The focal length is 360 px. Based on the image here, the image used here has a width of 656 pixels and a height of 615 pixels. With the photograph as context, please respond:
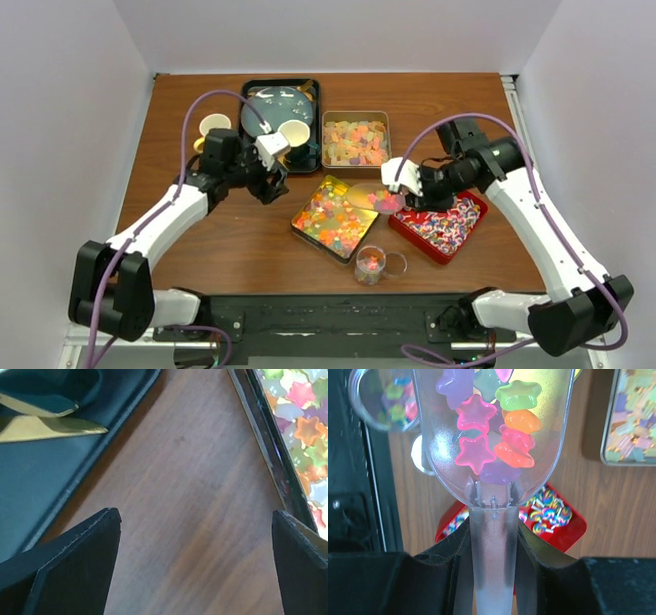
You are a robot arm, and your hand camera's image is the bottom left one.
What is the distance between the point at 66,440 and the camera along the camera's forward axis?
276 mm

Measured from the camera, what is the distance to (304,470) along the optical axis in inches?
9.54

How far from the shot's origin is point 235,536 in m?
0.26

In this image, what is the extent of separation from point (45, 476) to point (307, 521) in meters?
0.19

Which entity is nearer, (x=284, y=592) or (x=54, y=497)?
(x=284, y=592)

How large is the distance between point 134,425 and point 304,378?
13.5 cm

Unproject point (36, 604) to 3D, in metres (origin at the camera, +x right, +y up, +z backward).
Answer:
(-0.028, -0.025, -0.085)

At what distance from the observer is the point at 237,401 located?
26.3 centimetres

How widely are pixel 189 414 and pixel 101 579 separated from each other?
16.7 centimetres

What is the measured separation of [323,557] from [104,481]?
203mm

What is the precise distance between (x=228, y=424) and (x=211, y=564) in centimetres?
10.4

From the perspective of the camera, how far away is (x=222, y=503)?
0.26 metres

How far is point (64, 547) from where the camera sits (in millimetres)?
106

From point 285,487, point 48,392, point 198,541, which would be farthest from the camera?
point 198,541

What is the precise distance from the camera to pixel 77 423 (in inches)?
10.76

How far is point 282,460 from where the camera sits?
0.701 feet

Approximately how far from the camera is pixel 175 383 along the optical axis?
0.882 feet

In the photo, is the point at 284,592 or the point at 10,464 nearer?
the point at 284,592

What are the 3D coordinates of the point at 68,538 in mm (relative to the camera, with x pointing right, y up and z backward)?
(-28, -14, -113)

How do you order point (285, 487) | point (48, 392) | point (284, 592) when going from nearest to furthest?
point (284, 592)
point (48, 392)
point (285, 487)

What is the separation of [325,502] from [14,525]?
0.745 ft

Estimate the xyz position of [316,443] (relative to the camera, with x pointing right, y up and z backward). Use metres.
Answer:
(0.109, 0.034, -0.240)

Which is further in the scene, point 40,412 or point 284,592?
point 40,412
